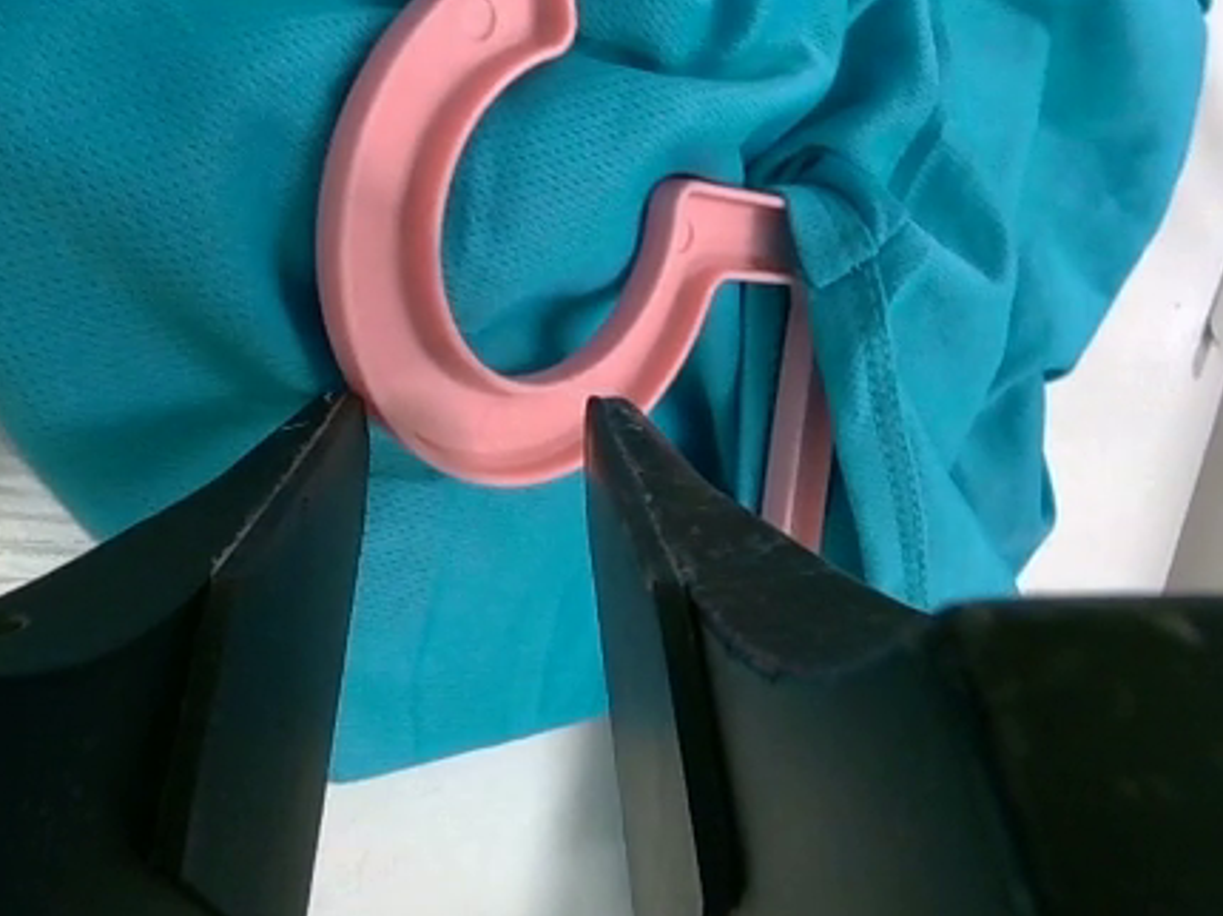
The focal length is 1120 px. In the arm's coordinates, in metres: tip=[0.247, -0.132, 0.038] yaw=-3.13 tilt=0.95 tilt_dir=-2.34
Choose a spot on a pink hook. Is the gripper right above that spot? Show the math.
Pink hook: pixel (496, 15)
Where the gripper would land: (450, 407)
Gap right in the image: about 0.005 m
Gap up in the image: about 0.052 m
Image right, in the arm's axes = (cos(yaw), sin(yaw)) = (cos(-3.13), sin(-3.13)) = (-1.000, -0.012)
Image up, in the arm's axes = (-sin(yaw), cos(yaw)) = (0.012, -1.000)
Move = gap right * image right + gap up * image up = 0.005 * (-1.000, -0.012) + 0.052 * (0.012, -1.000) = (-0.004, -0.052) m
Goal = tip + move = (0.247, -0.132) + (-0.004, -0.052) = (0.243, -0.184) m
Distance to move = sqrt((-0.004)^2 + (-0.052)^2) = 0.052 m
Lined up (within 0.02 m)? 0.052 >= 0.02, so no
